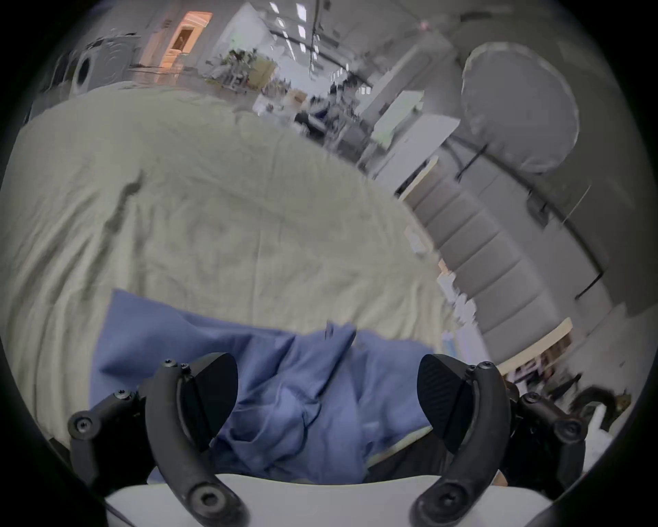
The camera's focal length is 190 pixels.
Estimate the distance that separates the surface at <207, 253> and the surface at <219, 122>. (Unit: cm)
About 49.9 cm, straight-line.
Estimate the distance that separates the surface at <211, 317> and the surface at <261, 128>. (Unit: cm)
About 68.9 cm, straight-line.
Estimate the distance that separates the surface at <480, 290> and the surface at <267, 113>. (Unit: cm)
About 438.6 cm, straight-line.
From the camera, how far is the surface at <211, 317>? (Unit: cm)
Maybe 15.7 cm.
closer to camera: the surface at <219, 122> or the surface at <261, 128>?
Closer: the surface at <219, 122>
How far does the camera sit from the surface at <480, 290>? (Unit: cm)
Close to 67.2 cm.
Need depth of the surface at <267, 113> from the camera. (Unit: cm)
It's 305.1 cm away.
